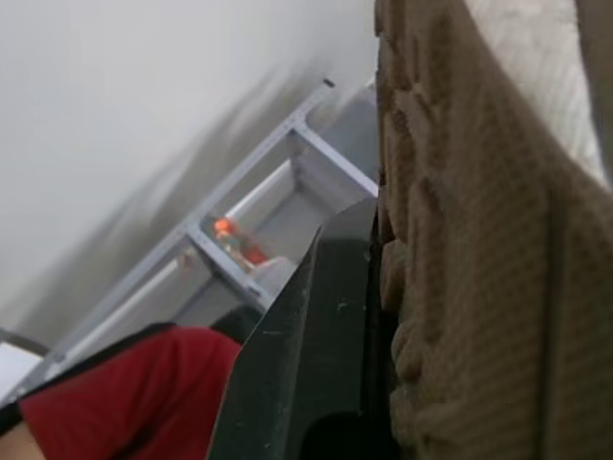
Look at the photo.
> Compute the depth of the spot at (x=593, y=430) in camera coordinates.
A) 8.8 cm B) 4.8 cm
B
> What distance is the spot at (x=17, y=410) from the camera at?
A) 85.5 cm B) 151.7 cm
A
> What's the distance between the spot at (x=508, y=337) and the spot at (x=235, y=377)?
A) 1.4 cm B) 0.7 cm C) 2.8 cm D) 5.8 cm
C
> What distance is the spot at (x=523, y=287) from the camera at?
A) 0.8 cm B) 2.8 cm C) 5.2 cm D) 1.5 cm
C
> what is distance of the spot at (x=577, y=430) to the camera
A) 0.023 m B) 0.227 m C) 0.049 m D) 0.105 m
C
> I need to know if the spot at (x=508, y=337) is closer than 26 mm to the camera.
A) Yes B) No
B
